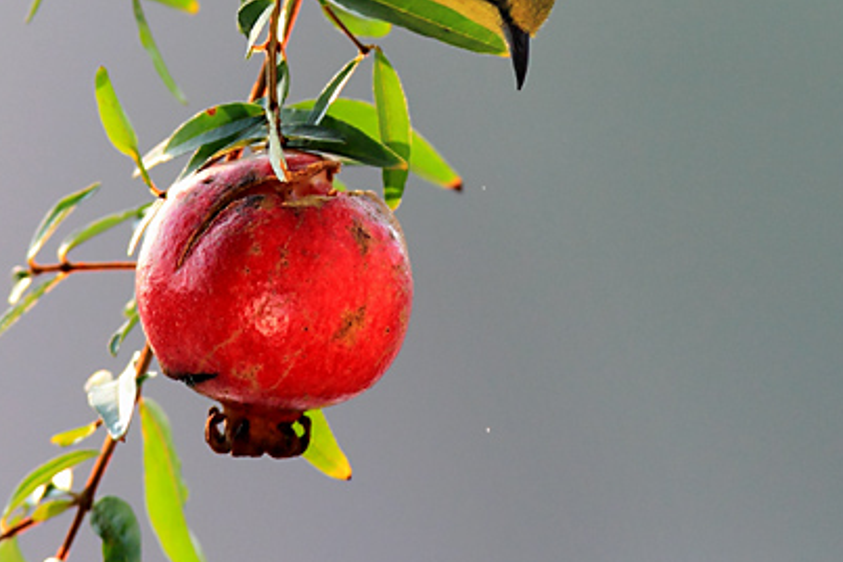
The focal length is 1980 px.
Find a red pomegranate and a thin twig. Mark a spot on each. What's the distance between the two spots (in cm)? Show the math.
Red pomegranate: pixel (272, 295), depth ≈ 34.4 cm
Thin twig: pixel (78, 514), depth ≈ 38.9 cm
Offset across the image ≈ 6.3 cm
Depth offset = 38.9 − 34.4 = 4.5 cm
Distance = √(offset across the image² + depth offset²) = √(6.3² + 4.5²) = 7.7 cm
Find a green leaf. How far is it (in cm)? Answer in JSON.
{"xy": [174, 512], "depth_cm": 39.2}
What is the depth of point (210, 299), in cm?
34.4
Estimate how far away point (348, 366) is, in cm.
35.3
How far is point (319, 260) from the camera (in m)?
0.348
